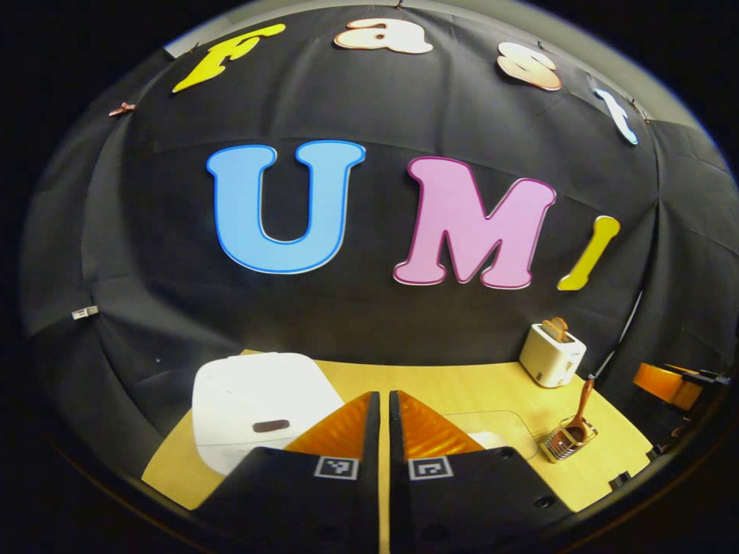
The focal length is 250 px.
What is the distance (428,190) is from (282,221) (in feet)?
0.959

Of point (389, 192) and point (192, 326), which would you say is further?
point (192, 326)

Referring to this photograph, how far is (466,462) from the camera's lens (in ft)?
0.181

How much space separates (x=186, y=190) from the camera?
41.0 cm

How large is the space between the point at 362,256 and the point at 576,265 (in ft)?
1.897

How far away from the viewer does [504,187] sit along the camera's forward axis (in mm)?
426

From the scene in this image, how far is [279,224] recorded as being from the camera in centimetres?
46.5

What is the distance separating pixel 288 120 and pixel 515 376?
3.261 feet

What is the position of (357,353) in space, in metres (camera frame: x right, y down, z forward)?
(-0.035, 0.240, 0.653)

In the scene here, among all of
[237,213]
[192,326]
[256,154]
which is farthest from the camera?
[192,326]

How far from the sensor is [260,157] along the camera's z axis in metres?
0.398

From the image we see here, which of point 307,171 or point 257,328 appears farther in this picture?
point 257,328

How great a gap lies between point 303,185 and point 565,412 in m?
0.914

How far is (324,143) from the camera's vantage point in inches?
15.57

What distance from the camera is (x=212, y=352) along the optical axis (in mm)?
632

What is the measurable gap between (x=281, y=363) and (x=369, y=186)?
1.400 ft

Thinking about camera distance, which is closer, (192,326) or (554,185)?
(554,185)

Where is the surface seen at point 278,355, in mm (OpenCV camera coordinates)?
(-185, 178, 449)

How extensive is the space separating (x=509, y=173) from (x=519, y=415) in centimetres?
66.2

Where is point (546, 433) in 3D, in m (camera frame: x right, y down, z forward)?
(0.428, 0.438, 0.365)

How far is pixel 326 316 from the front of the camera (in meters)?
0.581

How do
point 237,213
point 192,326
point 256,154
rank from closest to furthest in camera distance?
point 256,154 < point 237,213 < point 192,326

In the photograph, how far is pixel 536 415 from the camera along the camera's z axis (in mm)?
441
